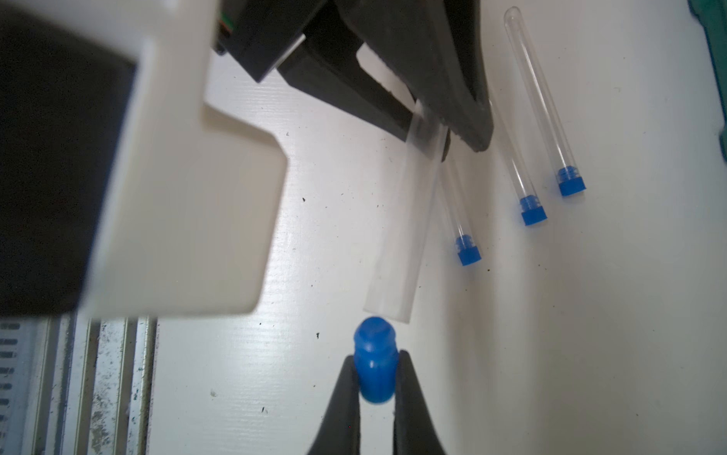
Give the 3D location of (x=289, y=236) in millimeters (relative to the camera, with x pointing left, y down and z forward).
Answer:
(60, 6, 217)

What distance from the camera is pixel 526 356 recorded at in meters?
0.206

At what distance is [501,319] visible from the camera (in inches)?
8.19

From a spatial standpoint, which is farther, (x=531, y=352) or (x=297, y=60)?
(x=531, y=352)

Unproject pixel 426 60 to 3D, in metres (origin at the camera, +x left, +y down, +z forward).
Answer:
(-0.018, -0.043, 0.070)

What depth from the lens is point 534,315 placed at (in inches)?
8.18

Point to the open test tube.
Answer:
(400,236)

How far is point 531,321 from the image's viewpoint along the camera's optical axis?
0.681 feet

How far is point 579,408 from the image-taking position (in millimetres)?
202

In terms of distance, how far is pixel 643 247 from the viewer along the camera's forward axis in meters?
0.210

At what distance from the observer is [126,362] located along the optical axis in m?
0.212

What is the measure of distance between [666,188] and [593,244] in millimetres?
80

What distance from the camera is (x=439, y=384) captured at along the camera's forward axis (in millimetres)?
205

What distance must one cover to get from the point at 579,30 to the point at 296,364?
36.1 cm

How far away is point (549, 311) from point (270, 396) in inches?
9.10

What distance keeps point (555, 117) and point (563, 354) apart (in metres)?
0.183

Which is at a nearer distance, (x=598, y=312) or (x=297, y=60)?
(x=297, y=60)

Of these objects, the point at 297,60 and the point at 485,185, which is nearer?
the point at 297,60
